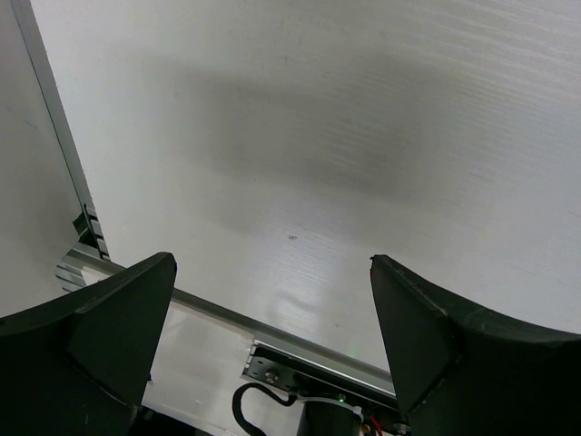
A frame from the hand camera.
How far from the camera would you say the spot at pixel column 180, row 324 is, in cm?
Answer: About 38.2 cm.
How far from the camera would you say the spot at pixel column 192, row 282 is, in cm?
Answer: About 31.8 cm.
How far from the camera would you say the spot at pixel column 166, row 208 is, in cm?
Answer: About 25.0 cm.
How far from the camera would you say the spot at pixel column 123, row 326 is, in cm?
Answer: About 10.6 cm.
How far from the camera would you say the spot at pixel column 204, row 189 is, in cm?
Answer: About 22.4 cm.
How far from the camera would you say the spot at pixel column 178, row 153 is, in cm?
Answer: About 20.9 cm.
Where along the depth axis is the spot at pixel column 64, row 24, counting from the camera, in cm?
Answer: About 17.0 cm.
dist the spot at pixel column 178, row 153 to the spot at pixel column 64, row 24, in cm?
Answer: About 8.1 cm.
